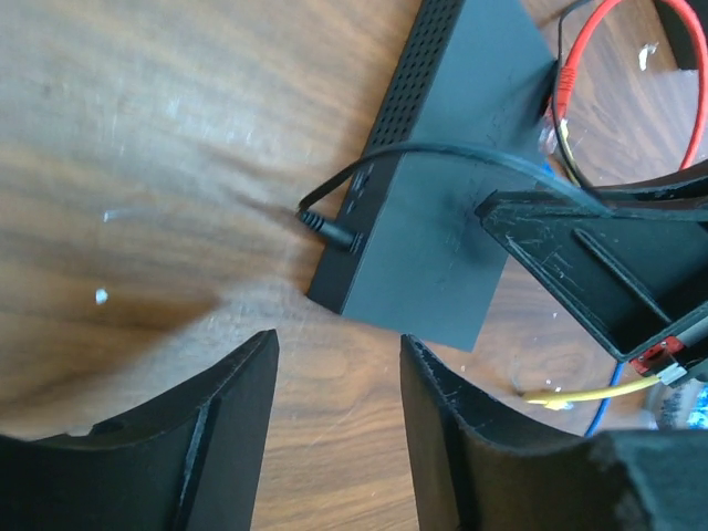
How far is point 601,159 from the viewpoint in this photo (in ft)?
1.102

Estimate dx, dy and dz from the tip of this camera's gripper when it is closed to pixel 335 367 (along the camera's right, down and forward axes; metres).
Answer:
(-0.004, 0.023, 0.059)

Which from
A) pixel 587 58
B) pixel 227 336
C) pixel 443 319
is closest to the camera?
pixel 227 336

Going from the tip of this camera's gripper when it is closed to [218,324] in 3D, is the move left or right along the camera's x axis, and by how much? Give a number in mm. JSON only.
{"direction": "left", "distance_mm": 46}

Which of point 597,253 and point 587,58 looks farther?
point 587,58

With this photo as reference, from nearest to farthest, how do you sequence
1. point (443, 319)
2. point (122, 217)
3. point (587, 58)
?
point (122, 217) → point (443, 319) → point (587, 58)

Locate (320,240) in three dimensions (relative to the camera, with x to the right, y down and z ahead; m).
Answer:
(-0.017, -0.012, 0.184)

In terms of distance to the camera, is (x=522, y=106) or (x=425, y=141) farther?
(x=522, y=106)

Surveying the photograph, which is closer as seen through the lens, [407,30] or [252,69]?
[252,69]

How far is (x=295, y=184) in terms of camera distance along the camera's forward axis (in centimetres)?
17.0

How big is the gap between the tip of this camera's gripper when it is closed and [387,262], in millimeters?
44

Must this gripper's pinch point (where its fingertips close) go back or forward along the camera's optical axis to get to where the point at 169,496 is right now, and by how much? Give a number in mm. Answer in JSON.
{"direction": "back", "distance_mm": 84}

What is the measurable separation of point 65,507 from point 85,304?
10.4cm

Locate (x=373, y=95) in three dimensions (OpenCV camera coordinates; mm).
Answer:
(5, -74, 184)

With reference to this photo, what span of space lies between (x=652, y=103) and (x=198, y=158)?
15.75 inches

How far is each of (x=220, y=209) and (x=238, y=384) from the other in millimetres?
76

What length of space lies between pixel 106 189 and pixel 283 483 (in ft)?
0.500

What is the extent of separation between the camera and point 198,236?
15.1cm

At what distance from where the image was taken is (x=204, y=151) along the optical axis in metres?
0.145

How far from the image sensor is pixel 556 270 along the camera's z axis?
17.8 cm

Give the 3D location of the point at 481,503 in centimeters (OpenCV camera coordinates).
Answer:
(1.5, 3.0, 5.5)

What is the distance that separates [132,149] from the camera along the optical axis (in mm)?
131

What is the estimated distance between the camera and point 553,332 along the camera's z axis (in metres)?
0.355

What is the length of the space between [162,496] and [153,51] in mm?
124

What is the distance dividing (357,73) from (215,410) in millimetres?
145

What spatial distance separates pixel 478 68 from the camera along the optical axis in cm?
18.3

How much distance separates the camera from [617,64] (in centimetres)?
31.7
